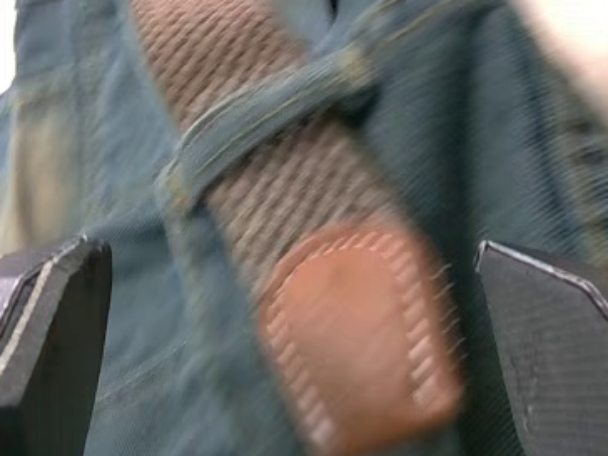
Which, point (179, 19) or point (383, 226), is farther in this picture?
point (179, 19)

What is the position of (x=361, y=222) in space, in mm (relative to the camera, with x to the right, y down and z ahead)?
(10, -1, 118)

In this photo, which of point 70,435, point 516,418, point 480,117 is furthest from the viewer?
point 480,117

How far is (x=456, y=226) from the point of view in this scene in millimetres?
125

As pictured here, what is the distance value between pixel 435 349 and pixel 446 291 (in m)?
0.02

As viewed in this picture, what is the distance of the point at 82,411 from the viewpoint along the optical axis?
0.08 metres

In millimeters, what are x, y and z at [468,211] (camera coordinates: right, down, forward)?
(30, -3, 125)

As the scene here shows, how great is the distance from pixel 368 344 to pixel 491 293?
0.072ft

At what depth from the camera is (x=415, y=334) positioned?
0.10 m

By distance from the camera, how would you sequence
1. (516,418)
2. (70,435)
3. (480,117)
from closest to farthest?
(70,435)
(516,418)
(480,117)

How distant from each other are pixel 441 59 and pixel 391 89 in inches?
0.45

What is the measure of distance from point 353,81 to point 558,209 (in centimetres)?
4.6

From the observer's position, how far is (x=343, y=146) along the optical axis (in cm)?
13.0

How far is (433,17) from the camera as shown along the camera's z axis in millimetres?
136

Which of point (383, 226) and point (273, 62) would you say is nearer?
point (383, 226)

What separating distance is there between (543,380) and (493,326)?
23 millimetres

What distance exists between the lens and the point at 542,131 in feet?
0.41

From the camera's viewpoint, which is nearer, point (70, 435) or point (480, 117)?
point (70, 435)

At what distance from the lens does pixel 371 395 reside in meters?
0.10

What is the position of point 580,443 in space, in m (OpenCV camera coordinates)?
(0.032, 0.025, 0.078)

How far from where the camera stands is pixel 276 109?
0.14m

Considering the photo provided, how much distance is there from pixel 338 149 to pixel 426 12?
3.4 centimetres

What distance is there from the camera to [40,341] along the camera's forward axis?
0.07 m
